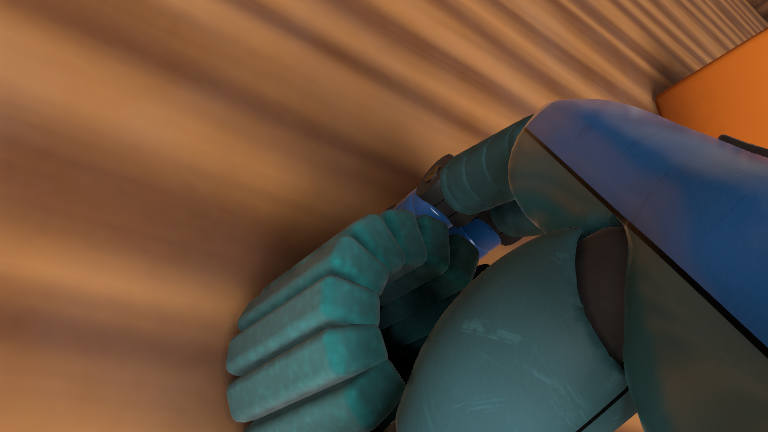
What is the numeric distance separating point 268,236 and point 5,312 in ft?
0.244

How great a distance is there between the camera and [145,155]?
0.174m

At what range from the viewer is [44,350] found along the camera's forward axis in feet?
0.447

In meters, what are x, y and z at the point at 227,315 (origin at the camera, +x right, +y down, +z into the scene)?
(-0.044, 0.028, 0.168)

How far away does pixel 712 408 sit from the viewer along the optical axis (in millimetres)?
61

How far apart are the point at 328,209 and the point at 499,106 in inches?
5.81

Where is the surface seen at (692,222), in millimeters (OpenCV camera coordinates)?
(37, 1, 72)

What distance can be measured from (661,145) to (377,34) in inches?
8.08

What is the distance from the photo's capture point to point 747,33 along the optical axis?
904 millimetres

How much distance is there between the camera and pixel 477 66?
324 mm

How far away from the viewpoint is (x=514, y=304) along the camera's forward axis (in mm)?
85

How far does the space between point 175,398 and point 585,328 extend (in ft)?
0.359

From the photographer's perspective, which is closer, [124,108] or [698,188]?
[698,188]

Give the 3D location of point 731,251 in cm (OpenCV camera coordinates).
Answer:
(3.8, 0.4, 6.5)

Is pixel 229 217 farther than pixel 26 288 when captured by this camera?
Yes

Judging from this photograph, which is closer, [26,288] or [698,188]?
[698,188]

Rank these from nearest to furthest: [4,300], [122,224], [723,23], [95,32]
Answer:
1. [4,300]
2. [122,224]
3. [95,32]
4. [723,23]

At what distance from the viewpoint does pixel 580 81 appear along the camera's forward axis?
1.335ft

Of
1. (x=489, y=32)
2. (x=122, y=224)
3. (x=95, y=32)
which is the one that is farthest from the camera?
(x=489, y=32)

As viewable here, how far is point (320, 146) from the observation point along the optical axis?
0.727ft

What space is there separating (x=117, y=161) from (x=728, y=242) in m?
0.152

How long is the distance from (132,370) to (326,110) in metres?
0.122

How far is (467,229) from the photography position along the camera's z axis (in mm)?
189
